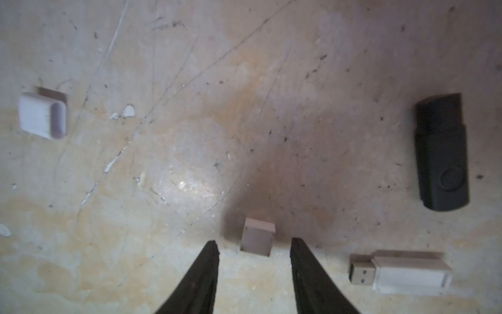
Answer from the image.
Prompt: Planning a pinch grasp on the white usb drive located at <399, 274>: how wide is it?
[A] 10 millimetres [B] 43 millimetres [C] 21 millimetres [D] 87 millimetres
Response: C

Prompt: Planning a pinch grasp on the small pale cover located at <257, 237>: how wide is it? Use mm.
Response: 18 millimetres.

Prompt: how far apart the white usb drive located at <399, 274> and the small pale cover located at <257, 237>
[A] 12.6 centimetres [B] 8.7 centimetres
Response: B

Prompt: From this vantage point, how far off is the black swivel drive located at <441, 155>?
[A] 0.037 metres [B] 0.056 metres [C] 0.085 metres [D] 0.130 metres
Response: C

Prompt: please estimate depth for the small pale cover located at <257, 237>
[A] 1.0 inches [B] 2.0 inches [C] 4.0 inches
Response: C

